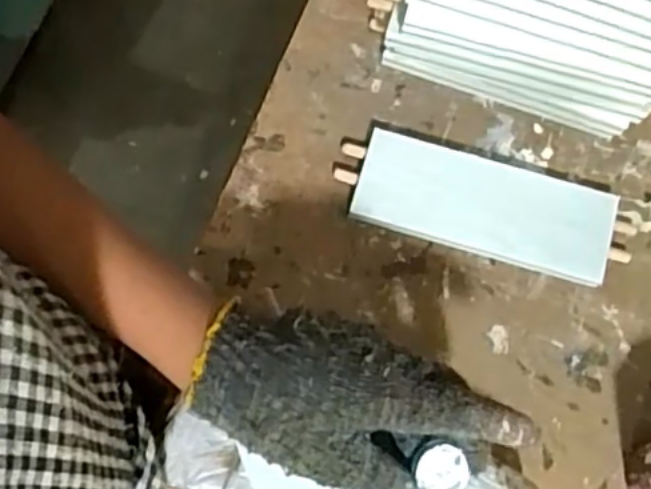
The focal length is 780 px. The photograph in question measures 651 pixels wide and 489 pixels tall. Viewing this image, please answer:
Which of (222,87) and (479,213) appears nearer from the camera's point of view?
(479,213)

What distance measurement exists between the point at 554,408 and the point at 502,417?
14.9 centimetres

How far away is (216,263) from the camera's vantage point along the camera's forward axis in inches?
20.96

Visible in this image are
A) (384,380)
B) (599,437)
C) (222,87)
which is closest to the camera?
(384,380)

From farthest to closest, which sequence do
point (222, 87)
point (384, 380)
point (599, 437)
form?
point (222, 87)
point (599, 437)
point (384, 380)

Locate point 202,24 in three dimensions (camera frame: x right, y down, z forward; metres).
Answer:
(-0.236, -0.421, 1.490)

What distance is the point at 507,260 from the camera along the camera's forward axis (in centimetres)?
53.1

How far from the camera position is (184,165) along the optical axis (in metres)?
1.416

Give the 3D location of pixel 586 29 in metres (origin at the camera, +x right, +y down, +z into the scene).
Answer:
(0.152, -0.125, 0.455)

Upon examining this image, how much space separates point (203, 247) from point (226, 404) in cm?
17.6

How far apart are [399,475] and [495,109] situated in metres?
0.285

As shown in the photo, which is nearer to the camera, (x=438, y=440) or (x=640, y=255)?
(x=438, y=440)

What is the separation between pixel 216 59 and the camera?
1.472 metres

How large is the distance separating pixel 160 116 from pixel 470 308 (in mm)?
1041

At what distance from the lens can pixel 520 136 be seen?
22.13 inches

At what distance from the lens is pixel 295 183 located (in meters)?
0.550

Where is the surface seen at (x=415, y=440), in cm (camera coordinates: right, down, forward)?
(4.8, 10.5, 41.8)

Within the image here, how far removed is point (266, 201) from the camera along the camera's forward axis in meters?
0.543

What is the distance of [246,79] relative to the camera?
4.766 ft

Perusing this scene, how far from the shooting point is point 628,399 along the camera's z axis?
0.520m

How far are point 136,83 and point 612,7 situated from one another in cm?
116.8

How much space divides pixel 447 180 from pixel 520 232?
61 mm

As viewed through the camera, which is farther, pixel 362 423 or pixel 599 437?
pixel 599 437
